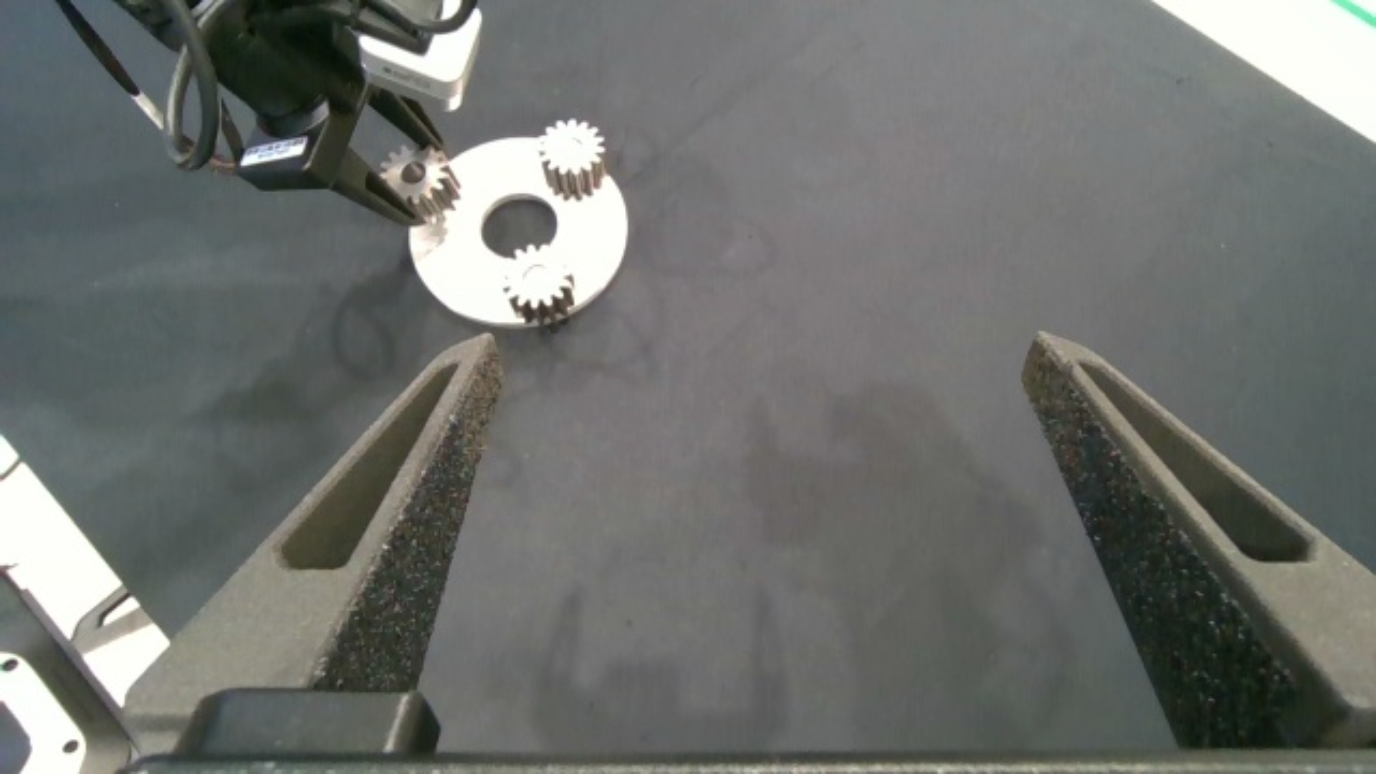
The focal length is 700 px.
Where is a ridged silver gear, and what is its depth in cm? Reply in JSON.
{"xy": [538, 287], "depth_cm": 40.7}
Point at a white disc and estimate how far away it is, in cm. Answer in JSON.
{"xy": [499, 170], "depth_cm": 46.2}
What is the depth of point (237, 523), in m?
0.384
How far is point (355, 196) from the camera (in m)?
0.374
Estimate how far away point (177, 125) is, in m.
0.302
